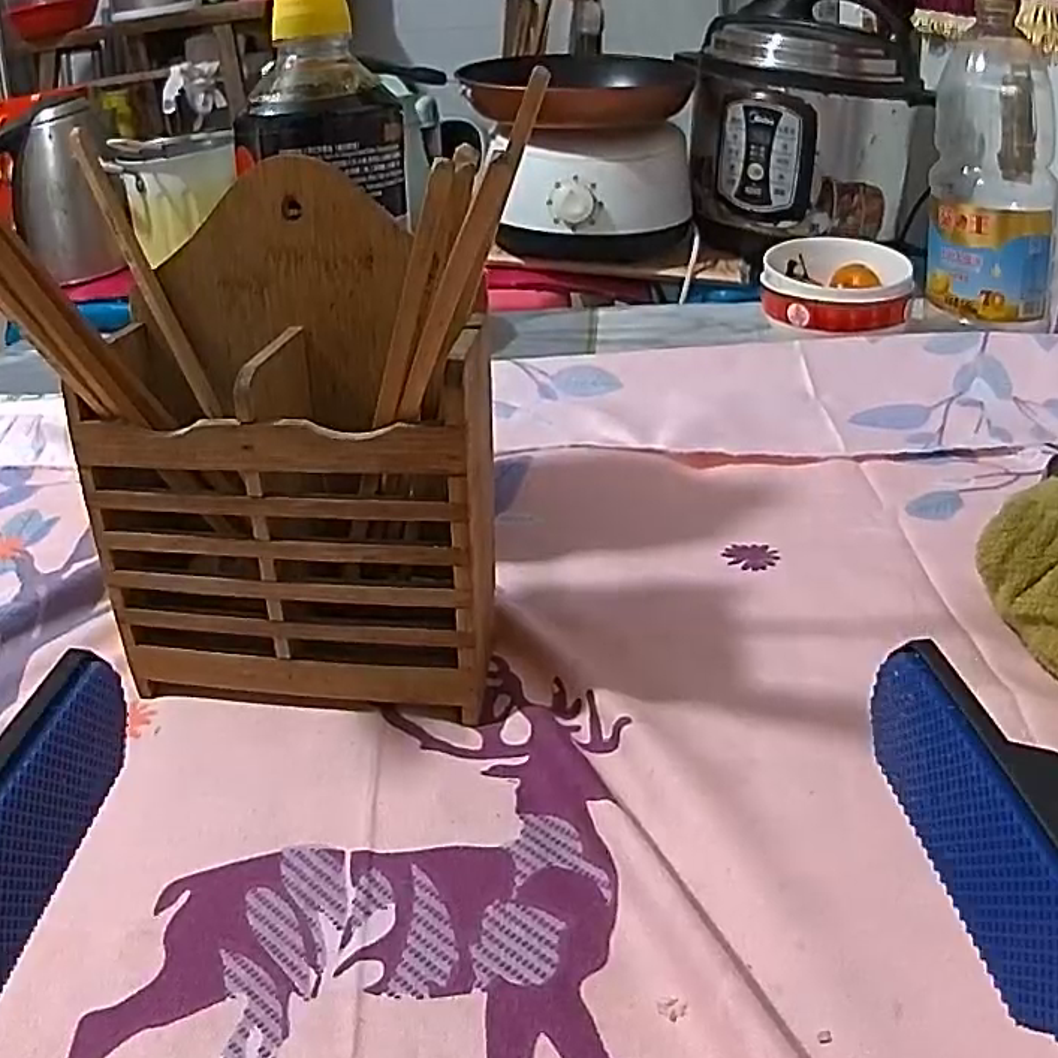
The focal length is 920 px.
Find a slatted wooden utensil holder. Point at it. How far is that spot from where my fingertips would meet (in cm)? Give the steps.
Where the fingertips would meet: pixel (505, 648), depth ≈ 12.9 cm
Slatted wooden utensil holder: pixel (277, 555), depth ≈ 31.2 cm
Forward = object depth - fingertip depth = 31.2 - 12.9 = 18.3 cm
Right of the fingertips ≈ -7.8 cm
Down from the fingertips ≈ 2.0 cm
Total distance = √(forward² + right² + down²) = √(18.3² + (-7.8)² + 2.0²) = 20.0 cm
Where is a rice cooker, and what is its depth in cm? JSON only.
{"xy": [810, 123], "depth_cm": 84.1}
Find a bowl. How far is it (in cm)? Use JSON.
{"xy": [793, 298], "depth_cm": 64.0}
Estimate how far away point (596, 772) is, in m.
0.291
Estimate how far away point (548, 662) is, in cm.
34.9
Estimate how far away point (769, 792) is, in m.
0.272
